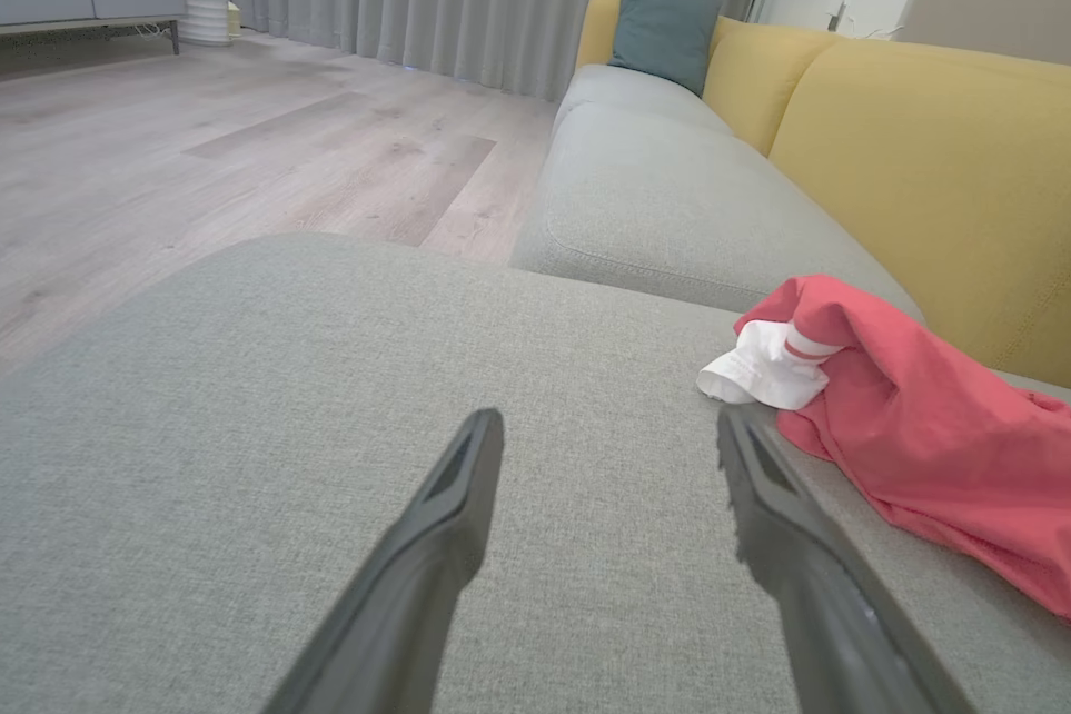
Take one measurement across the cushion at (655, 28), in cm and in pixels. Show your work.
True size ≈ 43.2 cm
Endpoints: (619, 16), (708, 46)
Size in pixels = √((708 - 619)² + (46 - 16)²) = 94 px
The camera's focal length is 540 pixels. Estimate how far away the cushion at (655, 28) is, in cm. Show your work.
Distance from the camera = focal length · true size / size in pixels = 540 · 43.2 / 94 = 248.2 cm
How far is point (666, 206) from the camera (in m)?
0.752
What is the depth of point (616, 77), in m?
2.129
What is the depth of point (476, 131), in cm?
238.1
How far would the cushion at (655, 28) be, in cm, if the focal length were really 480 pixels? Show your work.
Distance from the camera = focal length · true size / size in pixels = 480 · 43.2 / 94 = 220.6 cm
